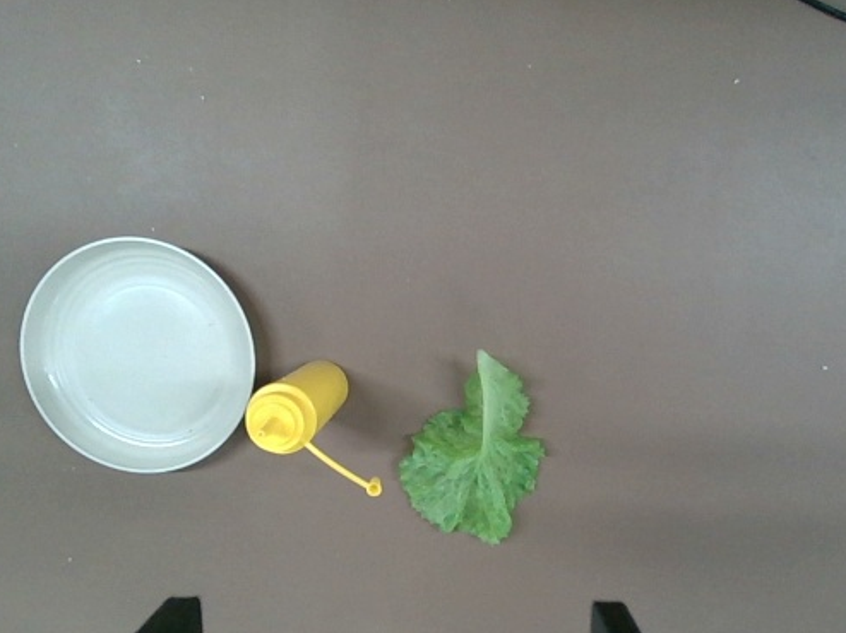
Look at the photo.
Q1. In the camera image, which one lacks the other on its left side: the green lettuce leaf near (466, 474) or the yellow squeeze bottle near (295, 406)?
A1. the yellow squeeze bottle

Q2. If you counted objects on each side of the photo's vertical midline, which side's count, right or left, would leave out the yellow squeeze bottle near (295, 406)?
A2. right

